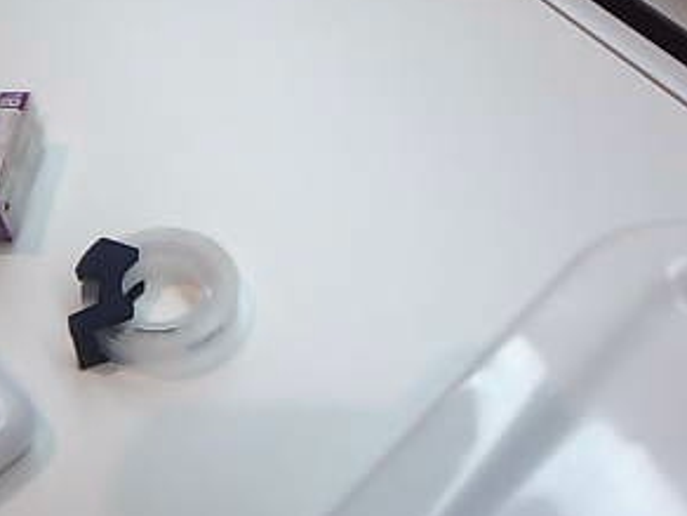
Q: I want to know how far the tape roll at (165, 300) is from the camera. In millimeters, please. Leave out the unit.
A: 331
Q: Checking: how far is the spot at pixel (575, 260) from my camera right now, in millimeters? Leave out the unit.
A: 348
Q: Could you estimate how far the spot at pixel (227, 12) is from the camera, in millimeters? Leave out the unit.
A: 442
